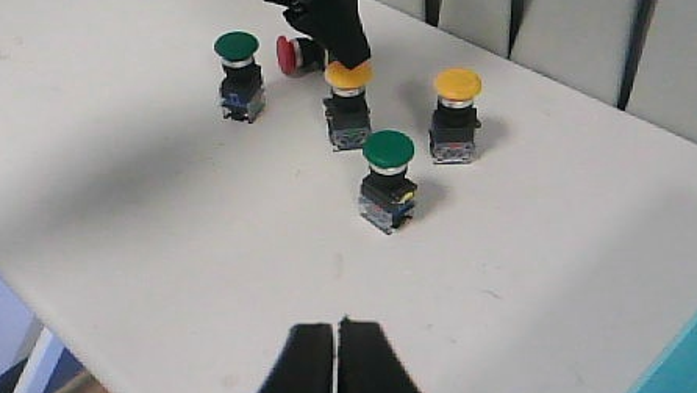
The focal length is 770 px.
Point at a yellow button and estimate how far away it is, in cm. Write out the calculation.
Pixel: (457, 85)
Opposite edges: (435, 84), (480, 84)
Apparent size = 480 − 435 = 45 px
True size ≈ 3.6 cm
Distance = focal length × true size / apparent size = 770 × 3.6 / 45 = 61.6 cm
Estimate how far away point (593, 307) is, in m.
0.56
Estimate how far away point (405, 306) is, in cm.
56.0
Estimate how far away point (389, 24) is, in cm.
82.4
